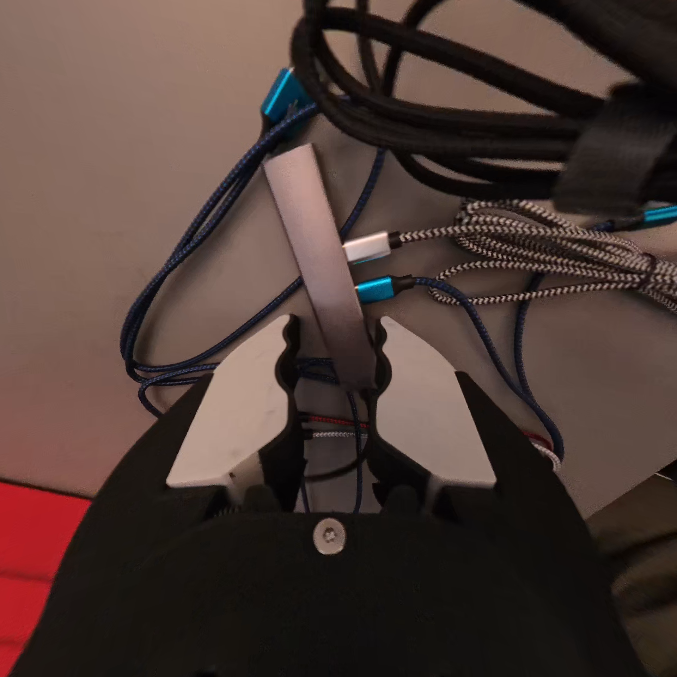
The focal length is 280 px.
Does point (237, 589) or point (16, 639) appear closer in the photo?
point (237, 589)

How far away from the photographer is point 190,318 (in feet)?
0.471

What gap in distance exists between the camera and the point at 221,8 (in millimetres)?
93

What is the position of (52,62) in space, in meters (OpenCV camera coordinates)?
(-0.099, -0.096, 0.099)

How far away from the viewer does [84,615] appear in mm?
44

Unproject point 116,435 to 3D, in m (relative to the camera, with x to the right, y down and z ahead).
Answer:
(-0.141, 0.062, 0.181)

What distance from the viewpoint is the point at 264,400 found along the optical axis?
0.082 metres

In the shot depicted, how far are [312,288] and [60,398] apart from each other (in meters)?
0.169

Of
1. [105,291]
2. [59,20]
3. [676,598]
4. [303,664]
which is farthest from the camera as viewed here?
[676,598]

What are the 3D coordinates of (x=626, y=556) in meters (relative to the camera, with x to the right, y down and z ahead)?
(0.259, 0.196, 0.256)

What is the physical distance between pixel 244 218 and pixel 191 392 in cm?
7.8

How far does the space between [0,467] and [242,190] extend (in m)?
0.255

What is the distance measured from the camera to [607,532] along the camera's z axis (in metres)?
0.272

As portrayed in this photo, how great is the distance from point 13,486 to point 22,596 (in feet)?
0.259

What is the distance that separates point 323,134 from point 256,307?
0.079m

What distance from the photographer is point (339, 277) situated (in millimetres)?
117

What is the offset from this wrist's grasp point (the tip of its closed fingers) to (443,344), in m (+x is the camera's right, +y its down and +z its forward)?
(0.056, 0.012, 0.007)

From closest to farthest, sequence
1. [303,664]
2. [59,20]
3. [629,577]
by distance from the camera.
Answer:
[303,664] → [59,20] → [629,577]

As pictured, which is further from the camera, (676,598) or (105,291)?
(676,598)

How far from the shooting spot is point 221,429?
0.074 m

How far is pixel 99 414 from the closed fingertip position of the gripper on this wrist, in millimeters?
158

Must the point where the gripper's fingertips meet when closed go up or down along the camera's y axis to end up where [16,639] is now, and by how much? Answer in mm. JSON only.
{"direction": "down", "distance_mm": 158}

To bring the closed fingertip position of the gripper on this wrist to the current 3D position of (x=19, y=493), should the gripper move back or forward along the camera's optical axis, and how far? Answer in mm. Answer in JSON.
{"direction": "forward", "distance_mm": 51}

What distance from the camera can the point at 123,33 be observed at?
0.095 meters

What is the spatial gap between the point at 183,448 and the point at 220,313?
86 millimetres

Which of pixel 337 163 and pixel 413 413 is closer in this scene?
pixel 413 413

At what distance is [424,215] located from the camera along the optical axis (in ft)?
0.400
